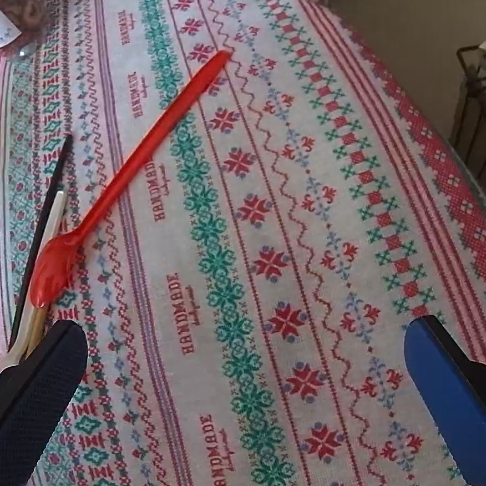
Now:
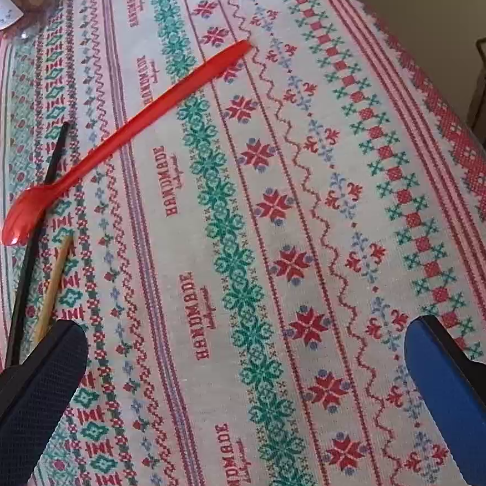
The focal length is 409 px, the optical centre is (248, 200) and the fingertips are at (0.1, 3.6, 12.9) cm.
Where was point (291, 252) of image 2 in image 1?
[270, 252]
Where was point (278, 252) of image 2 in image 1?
[257, 252]
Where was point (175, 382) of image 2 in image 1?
[163, 376]
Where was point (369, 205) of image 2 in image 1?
[343, 207]
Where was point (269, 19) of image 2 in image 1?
[251, 35]
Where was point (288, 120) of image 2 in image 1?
[267, 130]
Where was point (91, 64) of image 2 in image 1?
[85, 80]
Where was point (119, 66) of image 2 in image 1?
[111, 82]
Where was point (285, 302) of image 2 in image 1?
[264, 299]
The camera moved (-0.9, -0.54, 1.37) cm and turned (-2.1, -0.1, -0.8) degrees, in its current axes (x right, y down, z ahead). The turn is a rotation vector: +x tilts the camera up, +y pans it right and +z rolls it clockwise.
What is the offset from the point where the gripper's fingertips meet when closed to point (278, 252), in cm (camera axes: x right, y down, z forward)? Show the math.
In image 1: (257, 252)
Lens distortion: small
Corrected for the turn = (257, 252) rotated by (2.1, 0.1, 0.8) degrees = (257, 237)
Disparity in x = 257 − 278 = -21 px
Pixels from centre = 257 − 248 = 9 px
Depth = (focal length × move right − pixels from centre × move ahead) ÷ disparity = (409 × (-0.9) − 9 × 1.37) ÷ (-21) = (-368.1 − 12.33) ÷ (-21) = -380.43 ÷ (-21) = 18.1 cm
Right of the camera = (x − centre x) × depth ÷ focal length = (278 − 248) × 18.1 ÷ 409 = 1.3 cm
Down from the camera = (y − centre y) × depth ÷ focal length = (252 − 200) × 18.1 ÷ 409 = 2.3 cm
From the fingertips = (right, down, depth) − fingertips = (1.3, 2.3, 18.1) − (0.1, 3.6, 12.9) = (1.2, -1.3, 5.2) cm
Is that point where the fingertips would close? no
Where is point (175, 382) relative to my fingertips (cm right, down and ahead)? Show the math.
In image 1: (163, 376)
Lens distortion: large, but it has little effect on this depth
Corrected for the turn = (163, 376) rotated by (2.1, 0.1, 0.8) degrees = (163, 357)
Disparity in y = 357 − 382 = -25 px
Pixels from centre = 357 − 200 = 157 px
Depth = (focal length × move down − pixels from centre × move ahead) ÷ disparity = (409 × (-0.54) − 157 × 1.37) ÷ (-25) = (-220.86 − 215.09) ÷ (-25) = -435.95 ÷ (-25) = 17.4 cm
Right of the camera ≈ -3.4 cm
Down from the camera ≈ 8.4 cm
From the fingertips = (right, down, depth) − fingertips = (-3.4, 8.4, 17.4) − (0.1, 3.6, 12.9) = (-3.5, 4.8, 4.5) cm
Is that point where the fingertips would close? no
